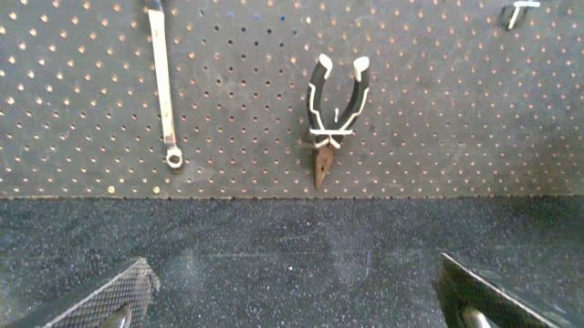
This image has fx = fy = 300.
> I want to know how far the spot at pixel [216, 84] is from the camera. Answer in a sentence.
The distance from the camera to the spot at pixel [216, 84] is 31.1cm.
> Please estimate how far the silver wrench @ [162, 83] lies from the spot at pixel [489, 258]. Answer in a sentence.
The silver wrench @ [162, 83] and the spot at pixel [489, 258] sit about 39.0cm from each other.
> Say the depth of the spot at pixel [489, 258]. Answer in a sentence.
The z-distance from the camera to the spot at pixel [489, 258] is 31.5cm.
